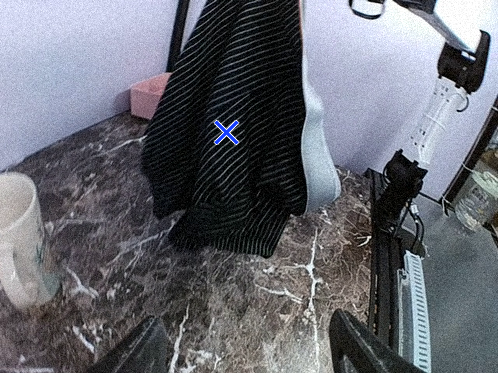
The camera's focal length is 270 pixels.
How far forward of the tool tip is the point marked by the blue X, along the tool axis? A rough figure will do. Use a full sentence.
The remaining forward travel before the fingers are even with the point marked by the blue X is 16 centimetres.
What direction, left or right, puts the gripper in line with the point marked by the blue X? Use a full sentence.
Horizontally, the point marked by the blue X is offset from the gripper to the left.
